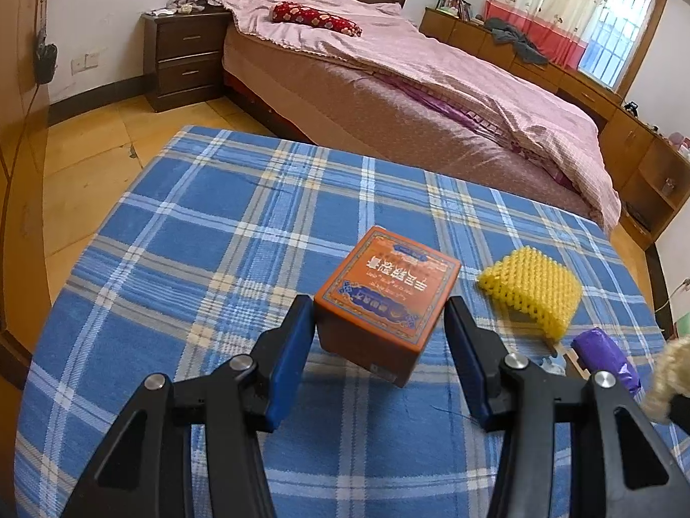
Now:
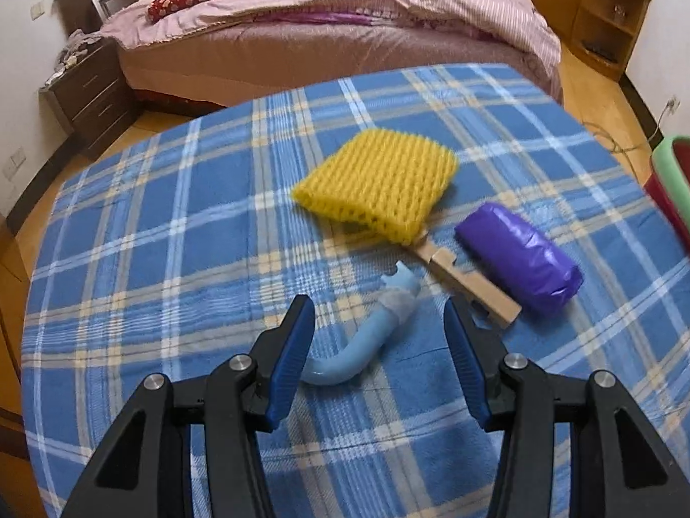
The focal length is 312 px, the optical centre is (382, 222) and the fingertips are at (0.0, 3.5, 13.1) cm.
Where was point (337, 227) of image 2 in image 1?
[505, 313]
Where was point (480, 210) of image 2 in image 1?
[591, 331]
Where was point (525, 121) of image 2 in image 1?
[608, 276]
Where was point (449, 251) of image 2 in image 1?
[576, 353]
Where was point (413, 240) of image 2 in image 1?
[556, 339]
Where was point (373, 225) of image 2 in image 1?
[541, 321]
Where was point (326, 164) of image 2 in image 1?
[509, 264]
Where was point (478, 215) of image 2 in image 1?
[591, 335]
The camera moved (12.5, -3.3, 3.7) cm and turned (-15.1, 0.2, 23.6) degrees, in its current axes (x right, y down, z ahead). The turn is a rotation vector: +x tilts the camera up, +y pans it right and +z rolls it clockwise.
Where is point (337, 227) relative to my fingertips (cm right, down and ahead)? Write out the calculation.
Same point in image 1: (505, 313)
Lens distortion: too large to triangulate
Depth by eye: about 17.9 cm
Right of the camera = (x - centre x) * depth / focal length = (337 - 382) * 17.9 / 312 = -2.6 cm
Down from the camera = (y - centre y) * depth / focal length = (227 - 222) * 17.9 / 312 = 0.3 cm
Offset = (right, down, depth) - fingertips = (-2.6, 0.3, 17.9) - (0.0, 3.5, 13.1) = (-2.6, -3.2, 4.8) cm
Would the fingertips close on that exact spot? no
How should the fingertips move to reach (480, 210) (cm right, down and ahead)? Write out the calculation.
Same point in image 1: (591, 331)
Lens distortion: too large to triangulate
Depth by eye: about 16.6 cm
Right of the camera: about 5.4 cm
Down from the camera: about -0.7 cm
Offset = (right, down, depth) - fingertips = (5.4, -0.7, 16.6) - (0.0, 3.5, 13.1) = (5.4, -4.2, 3.5) cm
Would the fingertips close on that exact spot? no
